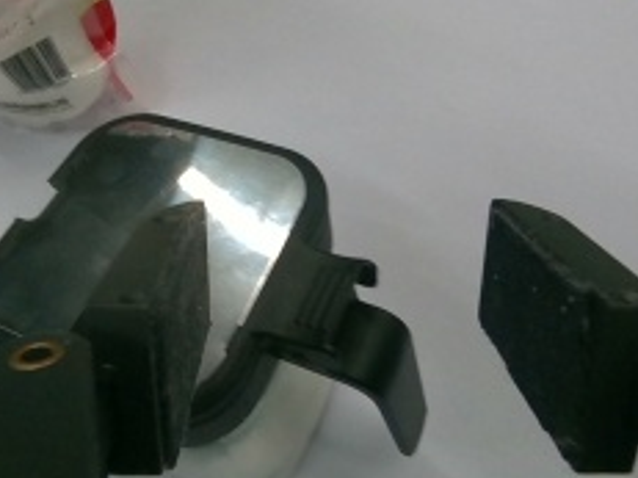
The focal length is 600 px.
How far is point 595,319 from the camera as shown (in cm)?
7.0

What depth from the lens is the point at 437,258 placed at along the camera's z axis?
9.02 inches

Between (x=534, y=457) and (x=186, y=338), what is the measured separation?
0.461 feet

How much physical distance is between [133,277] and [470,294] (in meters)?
0.161

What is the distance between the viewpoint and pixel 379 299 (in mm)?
222

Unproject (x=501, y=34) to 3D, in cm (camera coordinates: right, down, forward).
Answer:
(9.0, -10.2, 29.7)

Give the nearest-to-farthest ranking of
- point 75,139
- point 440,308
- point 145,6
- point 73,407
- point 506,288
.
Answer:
1. point 73,407
2. point 506,288
3. point 440,308
4. point 75,139
5. point 145,6

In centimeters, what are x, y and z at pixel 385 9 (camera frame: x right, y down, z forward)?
(3.6, -12.4, 32.1)

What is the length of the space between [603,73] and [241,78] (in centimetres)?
17.1

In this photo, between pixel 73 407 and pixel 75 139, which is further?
pixel 75 139

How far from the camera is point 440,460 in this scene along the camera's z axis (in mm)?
189

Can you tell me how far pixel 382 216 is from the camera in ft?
0.798

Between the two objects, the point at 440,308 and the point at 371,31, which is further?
the point at 371,31

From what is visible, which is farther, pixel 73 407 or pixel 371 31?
pixel 371 31

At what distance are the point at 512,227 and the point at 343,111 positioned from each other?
7.90 inches

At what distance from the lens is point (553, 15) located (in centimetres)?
30.0

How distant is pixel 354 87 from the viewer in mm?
289

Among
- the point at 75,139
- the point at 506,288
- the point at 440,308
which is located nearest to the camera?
the point at 506,288

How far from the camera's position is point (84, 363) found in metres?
0.068

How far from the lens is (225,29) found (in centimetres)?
32.8

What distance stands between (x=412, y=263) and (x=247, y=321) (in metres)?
0.111

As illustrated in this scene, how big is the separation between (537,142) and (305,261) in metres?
0.158

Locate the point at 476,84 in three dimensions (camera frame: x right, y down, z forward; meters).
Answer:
(0.073, -0.072, 0.279)
